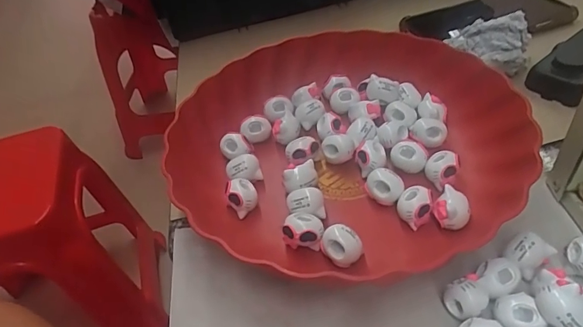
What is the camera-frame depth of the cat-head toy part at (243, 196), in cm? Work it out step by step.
Edges: (240, 178), (240, 219)
Actual size across the line of sight: about 3.0 cm
Apparent size = 219 - 178 = 41 px
Focal length: about 430 px
Depth = focal length * actual size / apparent size = 430 * 3.0 / 41 = 31.5 cm
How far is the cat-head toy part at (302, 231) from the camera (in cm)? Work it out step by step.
Edges: (281, 229), (324, 229)
Actual size across the line of sight: about 2.8 cm
Apparent size = 324 - 281 = 43 px
Depth = focal length * actual size / apparent size = 430 * 2.8 / 43 = 28.0 cm
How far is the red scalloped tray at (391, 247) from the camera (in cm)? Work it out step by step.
Edges: (162, 159), (541, 159)
Actual size across the line of sight: about 28.7 cm
Apparent size = 541 - 162 = 379 px
Depth = focal length * actual size / apparent size = 430 * 28.7 / 379 = 32.6 cm
